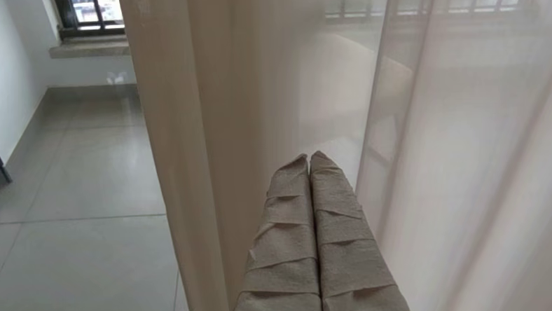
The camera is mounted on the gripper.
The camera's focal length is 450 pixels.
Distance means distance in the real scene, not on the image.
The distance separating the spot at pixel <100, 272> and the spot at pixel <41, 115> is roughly 3.3 feet.
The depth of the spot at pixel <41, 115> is 6.9 feet.
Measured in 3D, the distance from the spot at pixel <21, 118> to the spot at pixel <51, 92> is 1.0 feet.
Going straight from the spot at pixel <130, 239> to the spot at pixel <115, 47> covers 3.2 feet.
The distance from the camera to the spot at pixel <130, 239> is 5.1 feet.
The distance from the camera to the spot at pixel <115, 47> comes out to 6.9 feet.
